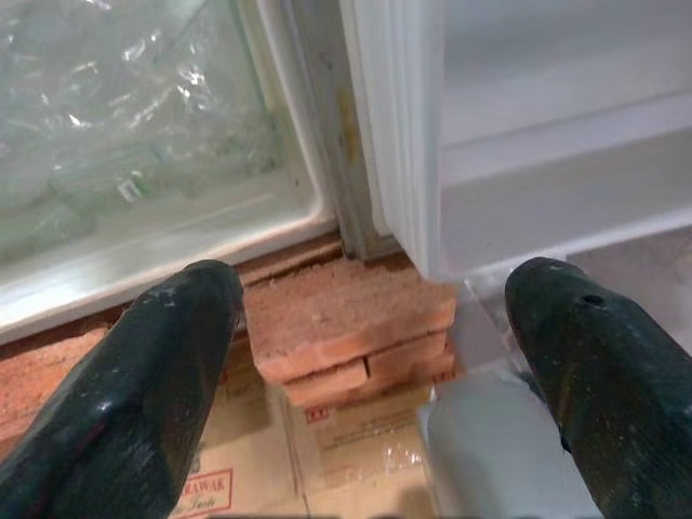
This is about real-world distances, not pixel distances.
**Measure point (39, 150) to point (383, 341), straight line. Roughly is fine.**
37cm.

**Measure point (334, 492) to point (333, 389), straight line. Roughly is fine.**
13cm.

**Measure point (258, 452) to point (424, 52), straight line. Roughly is fine.**
52cm.

**is point (39, 150) further away than 18cm from cam**
Yes.

**For point (334, 492) and point (424, 52), how much farther from the camera is the first? Roughly is fine.**
33cm.

**Of point (258, 452) and point (145, 270), which one is farther from the camera?**
Point (258, 452).

